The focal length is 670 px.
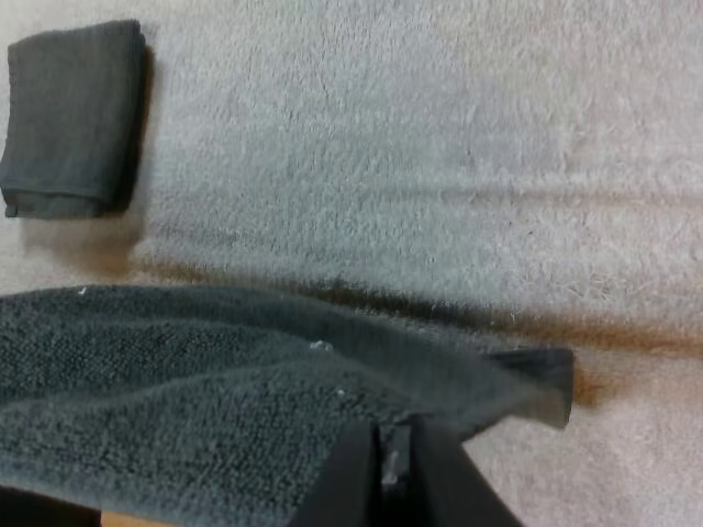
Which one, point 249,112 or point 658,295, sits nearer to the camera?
point 658,295

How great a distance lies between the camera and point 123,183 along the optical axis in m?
0.553

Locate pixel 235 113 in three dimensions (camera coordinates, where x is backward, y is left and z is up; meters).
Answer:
(-0.499, 0.092, 0.119)

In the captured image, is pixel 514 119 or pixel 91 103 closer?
pixel 514 119

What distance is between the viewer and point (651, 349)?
34.5 cm

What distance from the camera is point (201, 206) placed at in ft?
1.672

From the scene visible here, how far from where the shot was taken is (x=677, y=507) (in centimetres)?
33.6

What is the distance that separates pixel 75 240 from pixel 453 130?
1.158ft

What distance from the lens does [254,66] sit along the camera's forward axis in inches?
19.37

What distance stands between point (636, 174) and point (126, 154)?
1.260 ft

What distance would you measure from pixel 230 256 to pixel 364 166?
0.126 meters

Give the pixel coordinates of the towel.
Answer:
(199, 384)

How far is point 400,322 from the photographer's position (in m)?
0.417

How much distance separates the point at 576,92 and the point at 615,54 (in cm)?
2.7

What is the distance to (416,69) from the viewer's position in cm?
42.1

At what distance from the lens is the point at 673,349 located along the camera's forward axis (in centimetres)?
34.0

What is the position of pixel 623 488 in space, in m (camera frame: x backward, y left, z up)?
(-0.349, -0.136, -0.111)
